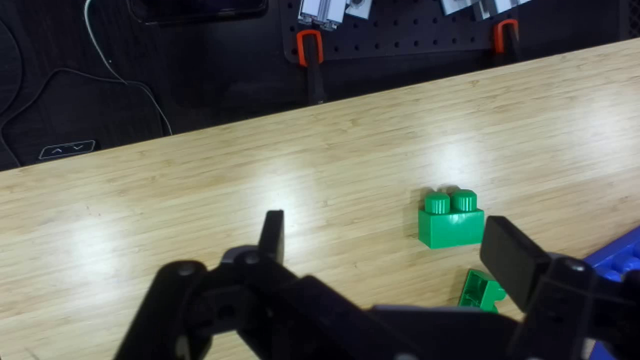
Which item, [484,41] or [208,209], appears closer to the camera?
[208,209]

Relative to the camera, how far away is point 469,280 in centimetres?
45.2

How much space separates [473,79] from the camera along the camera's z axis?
412mm

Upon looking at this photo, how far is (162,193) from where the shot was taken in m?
0.383

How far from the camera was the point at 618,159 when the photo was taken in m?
0.456

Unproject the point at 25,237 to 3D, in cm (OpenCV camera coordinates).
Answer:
(-29.6, 5.6, 37.0)

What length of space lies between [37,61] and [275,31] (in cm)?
65.6

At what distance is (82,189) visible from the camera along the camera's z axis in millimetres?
370

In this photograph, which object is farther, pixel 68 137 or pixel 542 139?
pixel 68 137

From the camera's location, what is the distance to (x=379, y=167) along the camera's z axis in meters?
0.414

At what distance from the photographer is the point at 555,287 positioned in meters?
0.096

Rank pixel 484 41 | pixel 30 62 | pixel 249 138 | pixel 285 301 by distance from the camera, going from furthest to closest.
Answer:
pixel 484 41
pixel 30 62
pixel 249 138
pixel 285 301

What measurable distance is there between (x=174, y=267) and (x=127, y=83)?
3.635 ft

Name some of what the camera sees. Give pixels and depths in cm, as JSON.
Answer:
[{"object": "green brick", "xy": [451, 230], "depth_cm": 40.7}]

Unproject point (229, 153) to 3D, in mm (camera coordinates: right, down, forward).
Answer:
(-95, -30, 386)

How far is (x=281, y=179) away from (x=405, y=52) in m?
0.880

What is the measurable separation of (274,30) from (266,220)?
40.81 inches

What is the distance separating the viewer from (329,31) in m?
1.079
